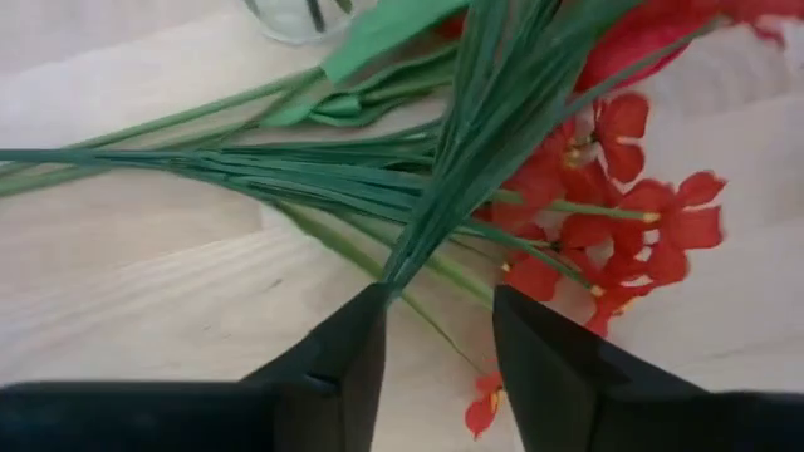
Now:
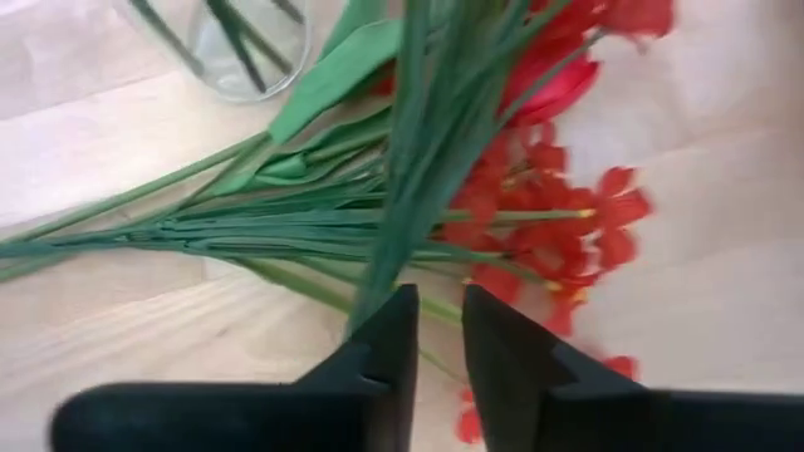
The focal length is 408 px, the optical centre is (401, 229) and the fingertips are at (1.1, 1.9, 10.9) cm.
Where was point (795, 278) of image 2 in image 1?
out of view
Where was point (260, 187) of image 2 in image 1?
[309, 125]
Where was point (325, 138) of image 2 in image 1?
[385, 79]
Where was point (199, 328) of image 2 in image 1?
[251, 278]
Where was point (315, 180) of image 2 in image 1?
[368, 123]
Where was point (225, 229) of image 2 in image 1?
[268, 169]
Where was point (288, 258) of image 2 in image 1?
[327, 209]
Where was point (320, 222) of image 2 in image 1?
[366, 180]
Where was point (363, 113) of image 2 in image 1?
[427, 54]
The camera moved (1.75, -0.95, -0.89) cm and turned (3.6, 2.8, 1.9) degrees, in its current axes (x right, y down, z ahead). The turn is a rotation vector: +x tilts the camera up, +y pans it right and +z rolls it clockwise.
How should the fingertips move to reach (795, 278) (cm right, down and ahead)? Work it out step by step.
Match in image 1: out of view, so can't triangulate
Depth ≈ 17.2 cm
Right of the camera ≈ 16.8 cm
Down from the camera ≈ 2.1 cm
Offset = (right, down, depth) - fingertips = (16.8, 2.1, 17.2) - (1.1, 1.9, 10.9) = (15.7, 0.2, 6.3) cm
Would closing now pinch that exact spot? no
